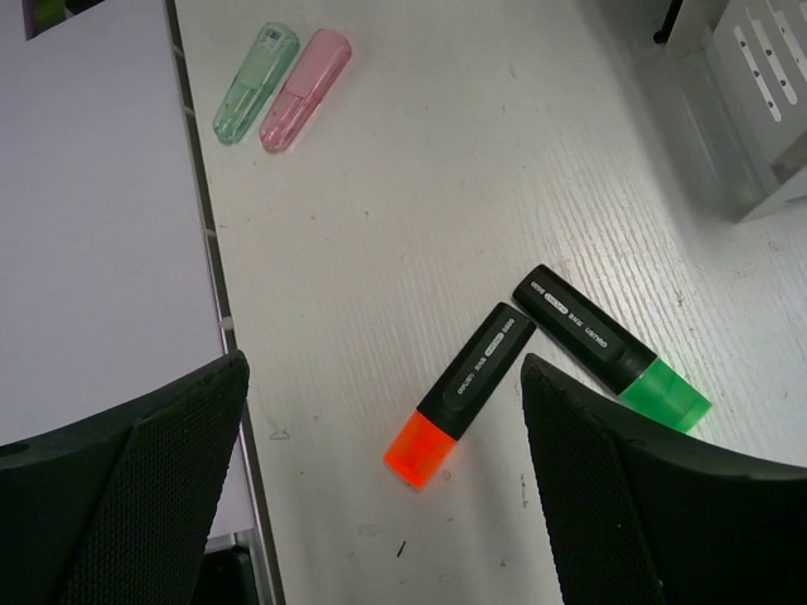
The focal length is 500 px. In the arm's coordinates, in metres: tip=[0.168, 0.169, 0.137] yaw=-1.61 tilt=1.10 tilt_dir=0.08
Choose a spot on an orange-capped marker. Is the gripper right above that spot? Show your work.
Orange-capped marker: at (477, 378)
Spot straight below the gripper: (441, 384)
Offset right in the picture ~ 0.019 m
Offset up in the picture ~ 0.003 m
Picture right, in the arm's axes = (cos(yaw), sin(yaw)) = (cos(-1.61), sin(-1.61)) = (-0.039, -0.999)
Picture up, in the arm's axes = (-sin(yaw), cos(yaw)) = (0.999, -0.039)
Move = offset right * picture right + offset up * picture up = 0.019 * (-0.039, -0.999) + 0.003 * (0.999, -0.039) = (0.002, -0.019) m
Target = tip + move = (0.168, 0.169) + (0.002, -0.019) = (0.170, 0.150) m
Distance to move = sqrt(0.002**2 + (-0.019)**2) = 0.019 m
Lined up (within 0.02 m)? 0.019 < 0.02, so yes
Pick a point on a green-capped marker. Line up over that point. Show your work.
Green-capped marker: at (610, 359)
Spot straight below the gripper: (441, 384)
Offset right in the picture ~ 0.084 m
Offset up in the picture ~ 0.011 m
Picture right, in the arm's axes = (cos(yaw), sin(yaw)) = (cos(-1.61), sin(-1.61)) = (-0.039, -0.999)
Picture up, in the arm's axes = (-sin(yaw), cos(yaw)) = (0.999, -0.039)
Move = offset right * picture right + offset up * picture up = 0.084 * (-0.039, -0.999) + 0.011 * (0.999, -0.039) = (0.008, -0.084) m
Target = tip + move = (0.168, 0.169) + (0.008, -0.084) = (0.176, 0.085) m
Distance to move = sqrt(0.008**2 + (-0.084)**2) = 0.084 m
Lined up already (within 0.02 m)? 0.084 >= 0.02, so no
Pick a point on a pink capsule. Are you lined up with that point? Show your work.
Pink capsule: at (308, 87)
Spot straight below the gripper: (441, 384)
Offset right in the picture ~ -0.083 m
Offset up in the picture ~ 0.185 m
Picture right, in the arm's axes = (cos(yaw), sin(yaw)) = (cos(-1.61), sin(-1.61)) = (-0.039, -0.999)
Picture up, in the arm's axes = (-sin(yaw), cos(yaw)) = (0.999, -0.039)
Move = offset right * picture right + offset up * picture up = -0.083 * (-0.039, -0.999) + 0.185 * (0.999, -0.039) = (0.188, 0.076) m
Target = tip + move = (0.168, 0.169) + (0.188, 0.076) = (0.356, 0.245) m
Distance to move = sqrt(0.188**2 + 0.076**2) = 0.203 m
Lined up (within 0.02 m)? 0.203 >= 0.02, so no
